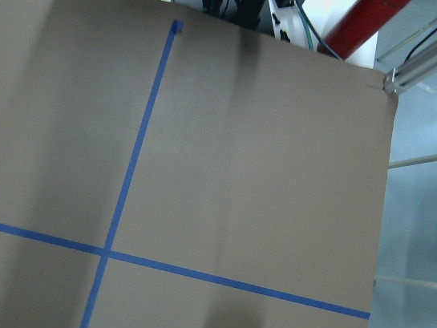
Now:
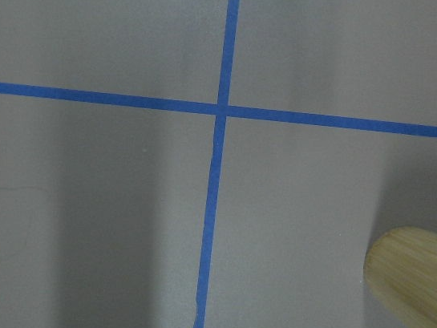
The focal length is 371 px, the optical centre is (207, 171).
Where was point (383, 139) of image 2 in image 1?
[209, 286]
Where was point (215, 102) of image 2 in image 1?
[102, 247]
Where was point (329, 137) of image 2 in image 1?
[175, 281]
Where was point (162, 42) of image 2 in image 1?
[74, 202]
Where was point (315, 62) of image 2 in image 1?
[172, 230]
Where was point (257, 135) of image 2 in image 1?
[127, 273]
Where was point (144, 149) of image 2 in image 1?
[45, 273]
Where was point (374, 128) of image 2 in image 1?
[204, 278]
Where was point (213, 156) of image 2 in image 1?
[93, 284]
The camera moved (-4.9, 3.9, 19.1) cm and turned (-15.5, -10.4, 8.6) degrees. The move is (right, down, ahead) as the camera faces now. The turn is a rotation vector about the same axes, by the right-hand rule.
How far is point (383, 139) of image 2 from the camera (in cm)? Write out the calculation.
In image 1: (209, 286)
Lens distortion: small
Without the rotation = (209, 286) rotated by (15.5, 10.4, -8.6) degrees = (285, 177)
Parallax in x = 285 - 383 = -98 px
Pixels from centre = 285 - 207 = 78 px
Depth = (focal length · move right - pixels from centre · move ahead) / parallax = (371 · (-4.9) - 78 · 19.1) / (-98) = (-1817.9 - 1489.8) / (-98) = -3307.7 / (-98) = 33.8 cm
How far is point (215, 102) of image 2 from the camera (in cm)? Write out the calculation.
In image 1: (102, 247)
Lens distortion: small
Without the rotation = (102, 247) rotated by (15.5, 10.4, -8.6) degrees = (178, 154)
Parallax in y = 154 - 102 = 52 px
Pixels from centre = 154 - 171 = -17 px
Depth = (focal length · move down - pixels from centre · move ahead) / parallax = (371 · 3.9 - (-17) · 19.1) / 52 = (1446.9 - (-324.7)) / 52 = 1771.6 / 52 = 34.1 cm
